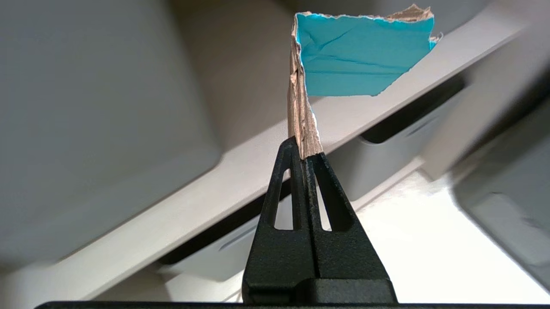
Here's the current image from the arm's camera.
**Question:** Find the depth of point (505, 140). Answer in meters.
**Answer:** 0.501 meters

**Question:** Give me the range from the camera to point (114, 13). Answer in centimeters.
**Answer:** 16.9 centimeters

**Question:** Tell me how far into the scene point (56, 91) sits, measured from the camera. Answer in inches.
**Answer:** 7.0 inches

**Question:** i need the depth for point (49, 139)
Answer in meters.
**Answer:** 0.196 meters

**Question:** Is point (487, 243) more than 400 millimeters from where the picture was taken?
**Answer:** yep

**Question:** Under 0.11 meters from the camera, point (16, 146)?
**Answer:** nope

